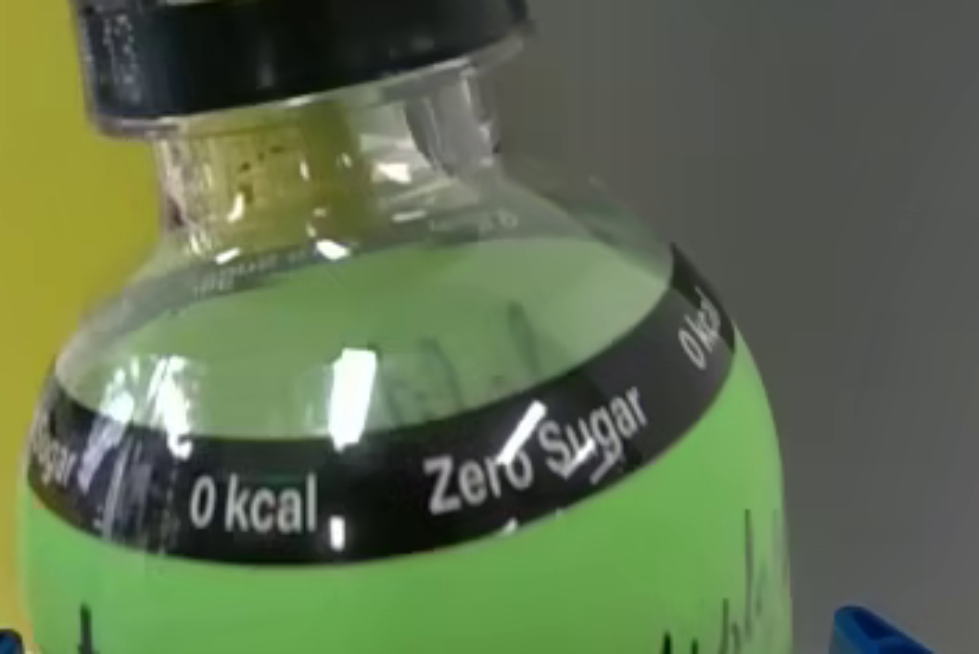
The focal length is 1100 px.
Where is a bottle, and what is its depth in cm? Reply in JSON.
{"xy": [426, 619], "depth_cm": 6.4}
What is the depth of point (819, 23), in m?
0.188
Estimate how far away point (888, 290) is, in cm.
21.2
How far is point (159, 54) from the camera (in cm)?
6.6
